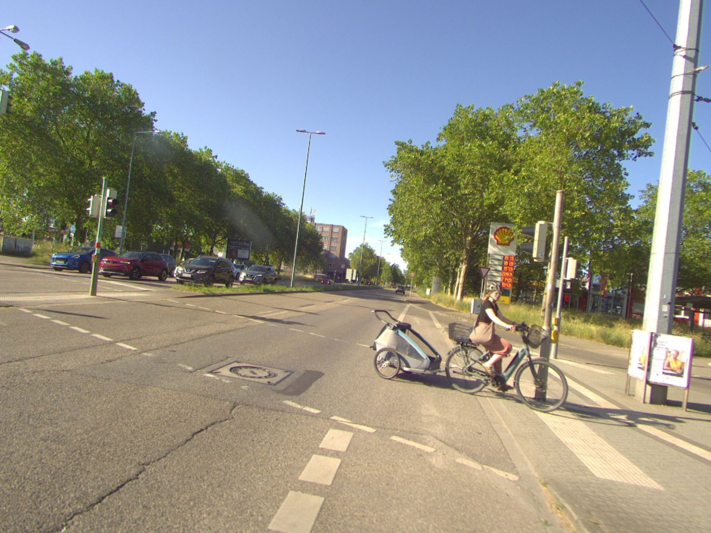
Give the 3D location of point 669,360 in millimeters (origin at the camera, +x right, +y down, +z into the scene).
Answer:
(5642, 1632, 7962)

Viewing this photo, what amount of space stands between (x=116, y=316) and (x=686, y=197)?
11.7 m

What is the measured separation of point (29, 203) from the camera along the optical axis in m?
38.0

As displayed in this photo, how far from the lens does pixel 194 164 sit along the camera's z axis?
52.2 metres

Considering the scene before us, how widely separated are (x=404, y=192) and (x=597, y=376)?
2511 cm

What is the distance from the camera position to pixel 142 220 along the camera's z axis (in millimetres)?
47885

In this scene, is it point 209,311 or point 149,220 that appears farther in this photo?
point 149,220

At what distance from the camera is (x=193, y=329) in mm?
9121

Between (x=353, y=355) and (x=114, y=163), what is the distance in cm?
3942

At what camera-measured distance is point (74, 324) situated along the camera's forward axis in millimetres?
7831

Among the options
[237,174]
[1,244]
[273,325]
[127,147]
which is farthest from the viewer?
[237,174]

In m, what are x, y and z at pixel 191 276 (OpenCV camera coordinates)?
(-8.51, 0.50, 22.54)

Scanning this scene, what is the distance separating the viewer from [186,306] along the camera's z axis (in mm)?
13006

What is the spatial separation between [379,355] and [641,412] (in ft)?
14.1

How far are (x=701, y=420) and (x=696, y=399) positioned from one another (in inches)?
93.7

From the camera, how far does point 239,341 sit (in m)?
8.57

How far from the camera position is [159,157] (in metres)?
46.8

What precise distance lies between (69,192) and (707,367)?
4376cm

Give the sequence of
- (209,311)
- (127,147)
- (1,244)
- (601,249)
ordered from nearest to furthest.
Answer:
(209,311) → (601,249) → (1,244) → (127,147)

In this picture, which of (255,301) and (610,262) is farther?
(610,262)

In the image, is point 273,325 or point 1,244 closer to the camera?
point 273,325

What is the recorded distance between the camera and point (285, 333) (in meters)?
10.5

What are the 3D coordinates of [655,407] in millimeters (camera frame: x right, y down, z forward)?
(5250, 2376, 7742)
